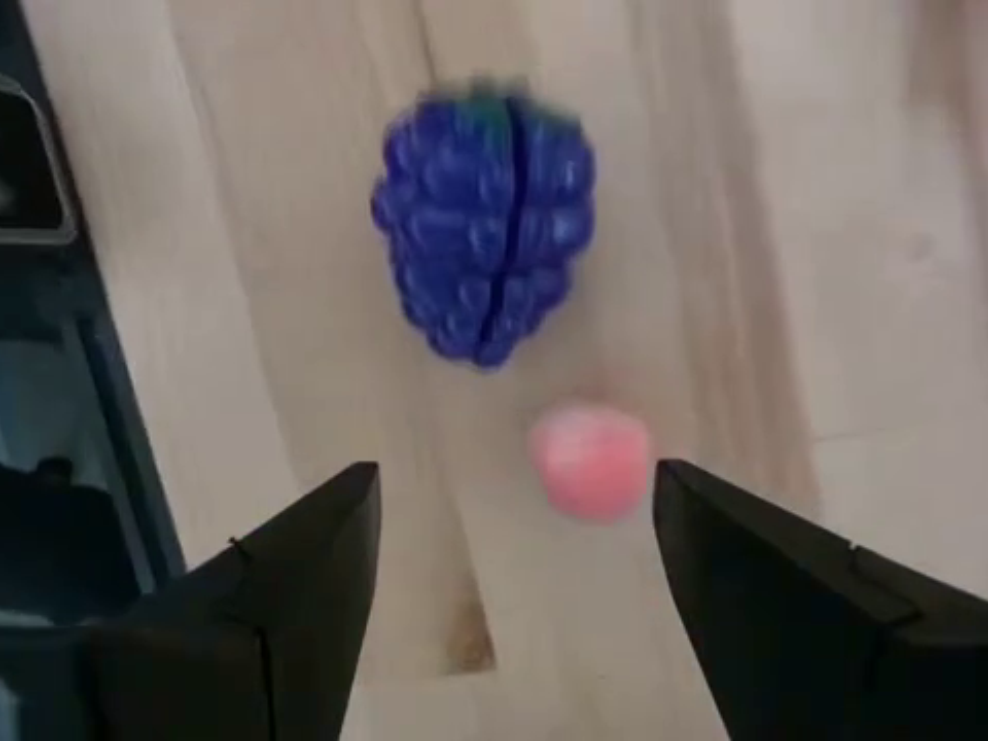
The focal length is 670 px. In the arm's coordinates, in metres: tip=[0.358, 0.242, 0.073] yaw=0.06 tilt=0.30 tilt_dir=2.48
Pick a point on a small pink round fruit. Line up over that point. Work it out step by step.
Small pink round fruit: pixel (587, 439)
Spot straight below the gripper: (553, 400)
Gap right in the image ≈ 0.010 m
Gap up in the image ≈ -0.010 m
Image right, in the arm's axes = (cos(yaw), sin(yaw)) = (cos(0.06), sin(0.06)) = (0.998, 0.060)
Image up, in the arm's axes = (-sin(yaw), cos(yaw)) = (-0.060, 0.998)
Move = gap right × image right + gap up × image up = 0.010 × (0.998, 0.060) + (-0.010) × (-0.060, 0.998) = (0.011, -0.009) m
Target = tip + move = (0.358, 0.242) + (0.011, -0.009) = (0.369, 0.233) m
Length of the move = √(0.011² + (-0.009)²) = 0.014 m
Lined up before the move (within 0.02 m)? 0.014 < 0.02, so yes
